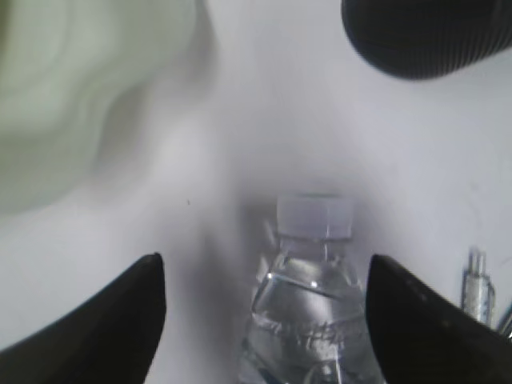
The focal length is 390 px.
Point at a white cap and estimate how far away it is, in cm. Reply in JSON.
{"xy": [312, 216], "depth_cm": 20.5}
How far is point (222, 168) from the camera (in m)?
0.202
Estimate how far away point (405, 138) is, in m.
0.211
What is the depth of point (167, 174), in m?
0.199
